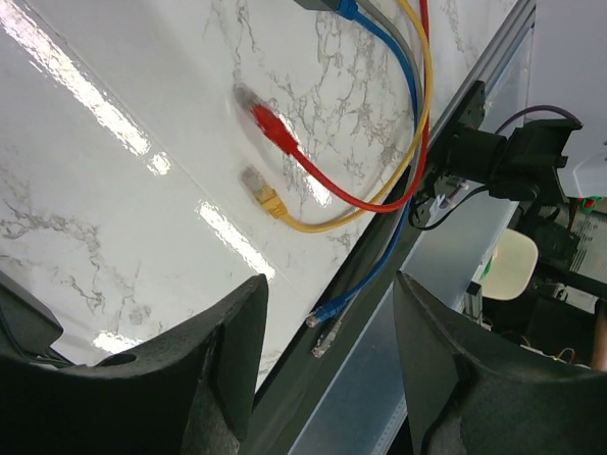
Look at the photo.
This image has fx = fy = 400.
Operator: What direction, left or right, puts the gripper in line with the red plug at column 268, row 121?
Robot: left
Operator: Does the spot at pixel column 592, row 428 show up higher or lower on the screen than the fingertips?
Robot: lower
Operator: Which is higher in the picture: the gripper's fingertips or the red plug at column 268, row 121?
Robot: the red plug at column 268, row 121
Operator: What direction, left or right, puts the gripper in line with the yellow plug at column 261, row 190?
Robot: left
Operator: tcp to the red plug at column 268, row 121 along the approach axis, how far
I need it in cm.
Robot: 13.7 cm
